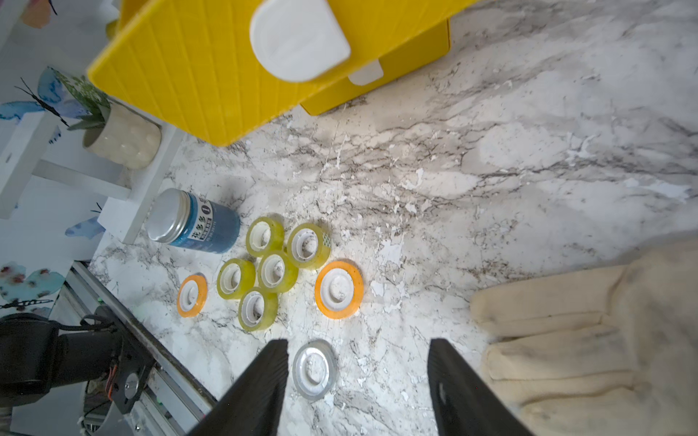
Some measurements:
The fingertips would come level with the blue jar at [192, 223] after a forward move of 192 mm.
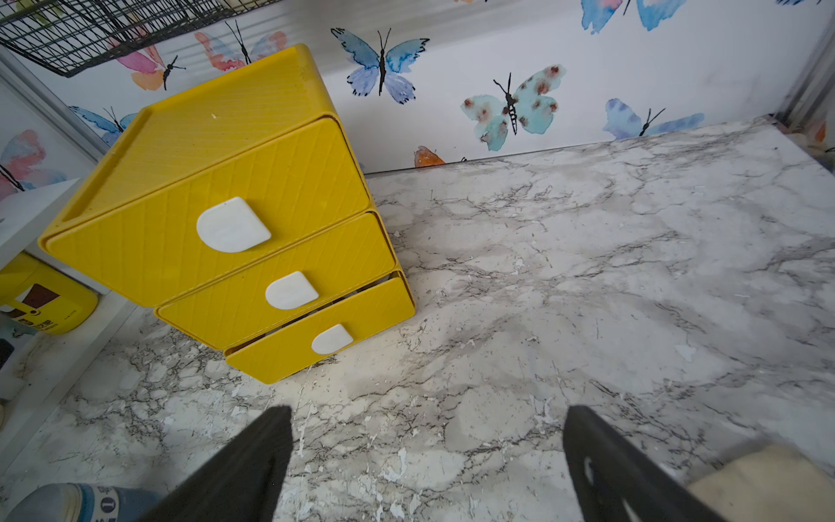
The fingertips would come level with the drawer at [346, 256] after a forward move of 164 mm.
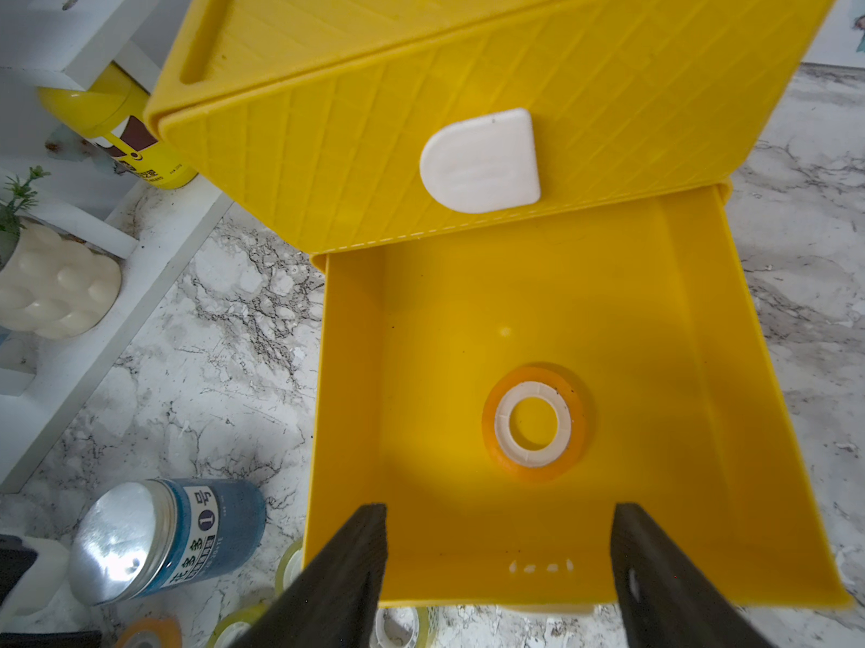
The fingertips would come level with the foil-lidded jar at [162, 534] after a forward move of 77 mm.
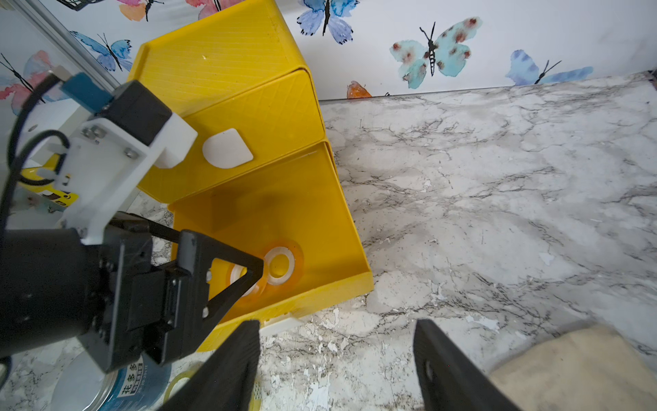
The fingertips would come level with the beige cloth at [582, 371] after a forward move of 68 mm.
